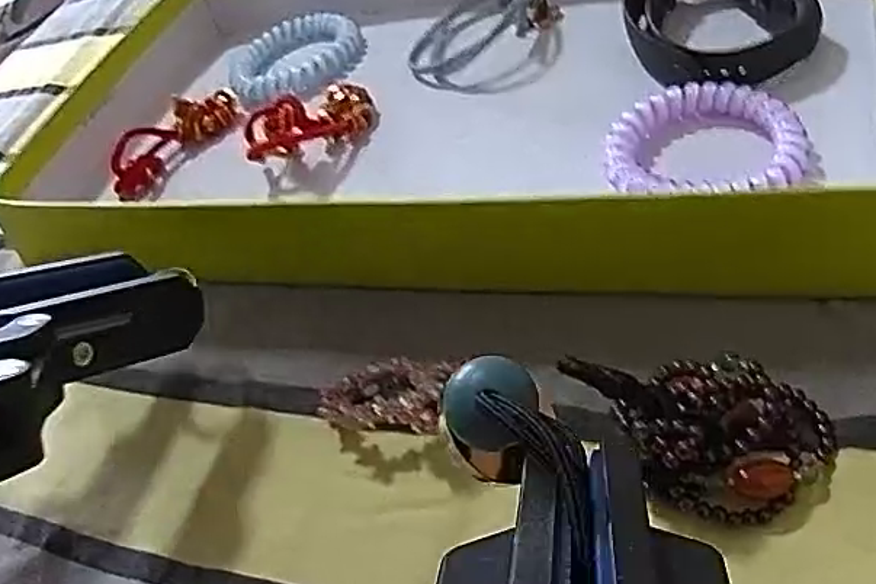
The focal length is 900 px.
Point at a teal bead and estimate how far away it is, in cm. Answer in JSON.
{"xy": [491, 372], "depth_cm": 12.4}
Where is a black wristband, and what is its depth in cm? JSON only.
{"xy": [791, 18], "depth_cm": 26.3}
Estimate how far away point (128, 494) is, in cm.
19.9
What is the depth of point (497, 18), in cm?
31.9
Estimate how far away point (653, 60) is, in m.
0.263
